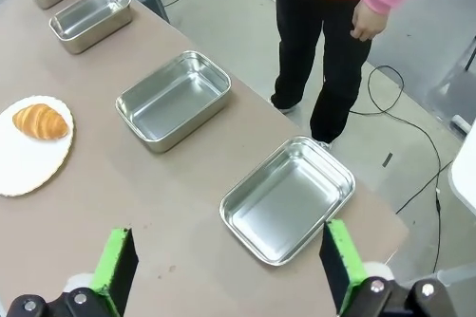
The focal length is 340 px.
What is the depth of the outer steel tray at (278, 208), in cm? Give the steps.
Actual span ≈ 18.3 cm
Edges: (243, 242), (330, 155)
Span in pixels = √((330 - 243)² + (242 - 155)²) = 123 px
Distance from the camera = focal length · actual span / span in pixels = 340 · 18.3 / 123 = 50.6 cm
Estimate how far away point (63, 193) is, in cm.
55.8
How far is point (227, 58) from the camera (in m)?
1.90
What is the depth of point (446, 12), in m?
1.96
